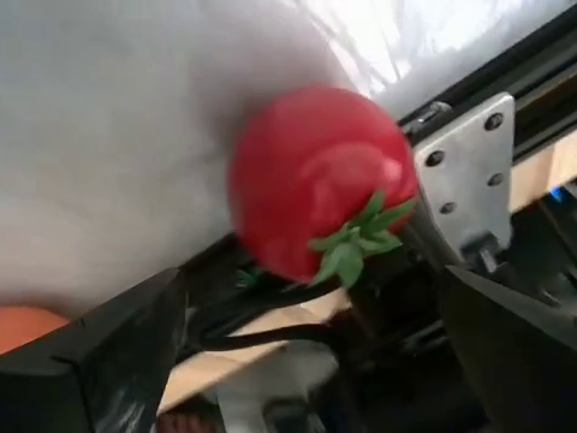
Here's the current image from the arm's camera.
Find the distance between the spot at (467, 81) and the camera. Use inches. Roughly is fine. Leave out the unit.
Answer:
7
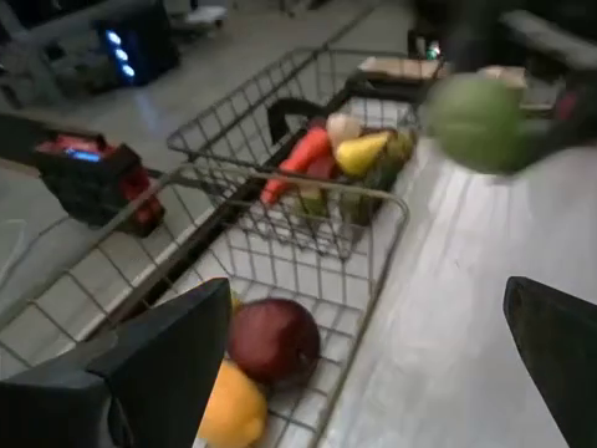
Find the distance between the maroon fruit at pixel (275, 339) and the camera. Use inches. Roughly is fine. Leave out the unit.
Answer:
12
